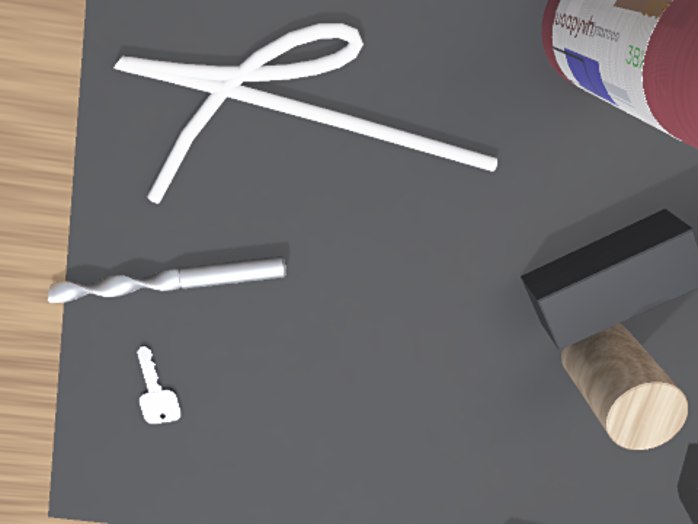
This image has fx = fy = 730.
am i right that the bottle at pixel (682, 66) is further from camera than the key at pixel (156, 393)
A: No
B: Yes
A

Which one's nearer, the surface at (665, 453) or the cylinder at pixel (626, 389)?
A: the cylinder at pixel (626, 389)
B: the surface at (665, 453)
A

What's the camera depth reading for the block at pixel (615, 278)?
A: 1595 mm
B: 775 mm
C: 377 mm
C

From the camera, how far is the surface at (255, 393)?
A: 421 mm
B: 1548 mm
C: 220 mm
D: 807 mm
A

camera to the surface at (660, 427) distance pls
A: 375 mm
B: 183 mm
A

